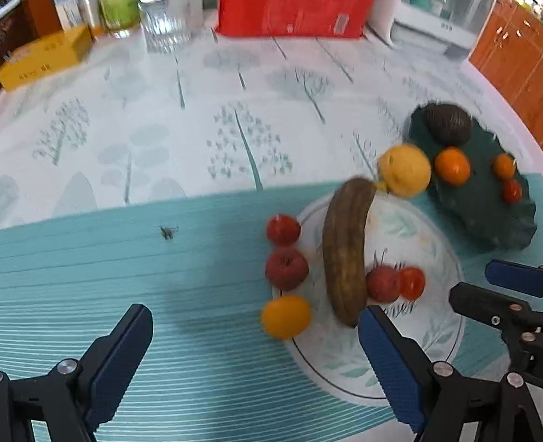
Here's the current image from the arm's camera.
### How much further from the camera does point [442, 83] appear to be than point [356, 135] in cm? Just the number.
12.5

### Straight-line distance, point [442, 83] to point [407, 432] in cm? Just the number.
57.7

### In this image, is point [126, 403] over 9 centimetres away from the camera?
yes

### distance from camera to point [146, 424] in cm? Just the number.
15.9

### For point [407, 432] and point [79, 440], whose distance to the camera is larger?
point [407, 432]

